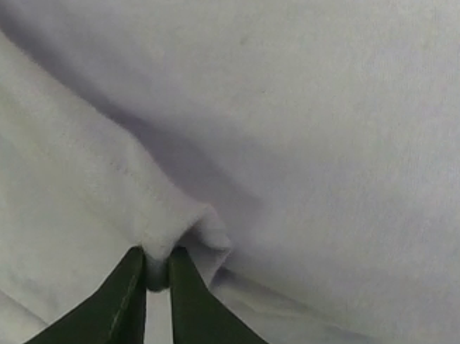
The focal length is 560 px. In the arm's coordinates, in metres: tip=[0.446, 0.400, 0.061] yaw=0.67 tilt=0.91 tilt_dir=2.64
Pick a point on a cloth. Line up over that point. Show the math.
Cloth: pixel (369, 121)
Going straight down, the gripper lands at: (163, 259)
Error right in the picture: about 0.049 m
Error up in the picture: about 0.036 m
Picture right, in the arm's axes = (cos(yaw), sin(yaw)) = (cos(0.67), sin(0.67)) = (0.784, 0.621)
Picture up, in the arm's axes = (-sin(yaw), cos(yaw)) = (-0.621, 0.784)
Move = error right * picture right + error up * picture up = 0.049 * (0.784, 0.621) + 0.036 * (-0.621, 0.784) = (0.016, 0.059) m
Goal = tip + move = (0.446, 0.400) + (0.016, 0.059) = (0.462, 0.459) m
Distance to move = sqrt(0.016^2 + 0.059^2) = 0.061 m
Already lined up (within 0.02 m)? 0.061 >= 0.02, so no
